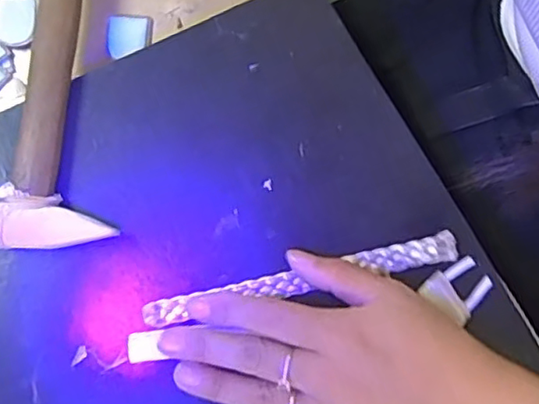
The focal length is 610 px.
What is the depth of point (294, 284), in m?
0.316
